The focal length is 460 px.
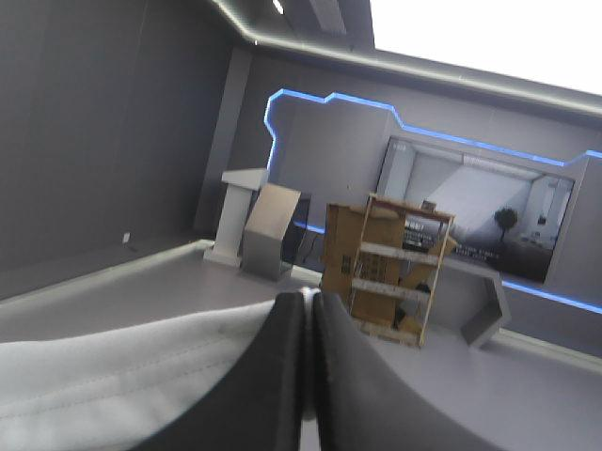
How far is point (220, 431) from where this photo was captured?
63 mm

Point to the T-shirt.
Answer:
(122,366)

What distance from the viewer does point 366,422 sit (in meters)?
0.066

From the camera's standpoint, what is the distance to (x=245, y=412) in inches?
2.68

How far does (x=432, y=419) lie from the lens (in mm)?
67

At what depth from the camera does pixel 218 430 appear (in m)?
0.063

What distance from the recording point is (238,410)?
69 millimetres
